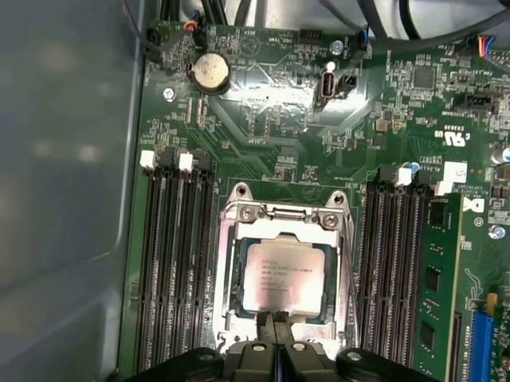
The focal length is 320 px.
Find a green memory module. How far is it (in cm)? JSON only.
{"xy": [439, 278], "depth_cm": 15.9}
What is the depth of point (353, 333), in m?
0.18
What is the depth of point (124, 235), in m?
0.18
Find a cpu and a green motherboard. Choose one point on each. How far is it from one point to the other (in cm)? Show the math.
Cpu: at (283, 278), depth ≈ 17.4 cm
Green motherboard: at (263, 120), depth ≈ 18.4 cm
Gap in the image plane ≈ 9.0 cm
Depth gap = 18.4 - 17.4 = 1.0 cm
Distance = sqrt(gap in the image plane^2 + depth gap^2) = sqrt(9.0^2 + 1.0^2) = 9.1 cm
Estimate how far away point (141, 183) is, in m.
0.18
